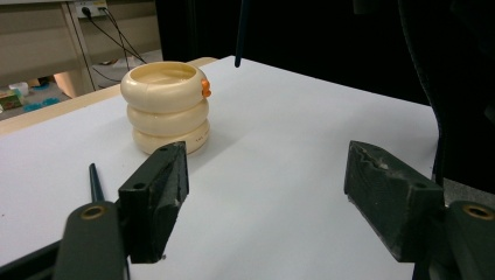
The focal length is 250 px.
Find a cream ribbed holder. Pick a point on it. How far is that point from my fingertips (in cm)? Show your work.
Where the fingertips would meet: pixel (268, 157), depth: about 11.4 cm
Cream ribbed holder: pixel (166, 91), depth: about 27.5 cm
Ahead = object depth - fingertip depth = 27.5 - 11.4 = 16.1 cm
Right of the fingertips: about -9.7 cm
Down from the fingertips: about -6.1 cm
Distance = sqrt(ahead^2 + right^2 + down^2) = sqrt(16.1^2 + (-9.7)^2 + (-6.1)^2) = 19.8 cm
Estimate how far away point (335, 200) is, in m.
0.283
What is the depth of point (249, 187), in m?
0.294
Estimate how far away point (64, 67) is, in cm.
142.3
